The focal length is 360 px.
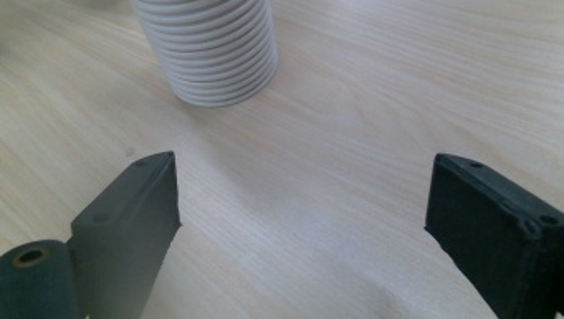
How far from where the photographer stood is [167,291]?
0.156 m

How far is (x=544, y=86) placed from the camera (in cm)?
19.4

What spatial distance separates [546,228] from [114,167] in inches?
7.65

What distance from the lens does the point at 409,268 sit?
0.150 meters

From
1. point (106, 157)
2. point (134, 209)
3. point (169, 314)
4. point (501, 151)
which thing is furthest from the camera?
point (106, 157)

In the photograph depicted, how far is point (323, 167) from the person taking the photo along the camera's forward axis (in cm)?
18.2

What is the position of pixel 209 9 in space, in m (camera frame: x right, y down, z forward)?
(-0.034, -0.069, 0.163)

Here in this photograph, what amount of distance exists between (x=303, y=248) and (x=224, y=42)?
4.23 inches

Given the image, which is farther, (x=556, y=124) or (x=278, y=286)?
(x=556, y=124)

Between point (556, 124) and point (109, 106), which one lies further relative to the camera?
point (109, 106)

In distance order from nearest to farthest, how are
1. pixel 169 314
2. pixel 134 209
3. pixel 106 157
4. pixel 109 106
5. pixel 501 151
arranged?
1. pixel 134 209
2. pixel 169 314
3. pixel 501 151
4. pixel 106 157
5. pixel 109 106

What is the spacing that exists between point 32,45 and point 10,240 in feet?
0.585

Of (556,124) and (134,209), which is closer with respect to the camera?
(134,209)

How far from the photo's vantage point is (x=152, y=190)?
81mm

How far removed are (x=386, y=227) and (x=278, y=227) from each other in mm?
48

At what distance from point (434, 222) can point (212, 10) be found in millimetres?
130

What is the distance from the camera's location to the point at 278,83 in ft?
0.721

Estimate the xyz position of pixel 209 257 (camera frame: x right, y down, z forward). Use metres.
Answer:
(-0.033, 0.044, 0.163)

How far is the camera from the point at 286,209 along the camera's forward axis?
17.2cm

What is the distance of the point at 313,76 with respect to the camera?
219mm

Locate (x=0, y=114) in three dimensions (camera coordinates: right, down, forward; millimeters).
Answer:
(-192, -30, 237)

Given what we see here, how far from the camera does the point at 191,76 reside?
0.642 ft

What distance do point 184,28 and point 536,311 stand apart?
164 millimetres
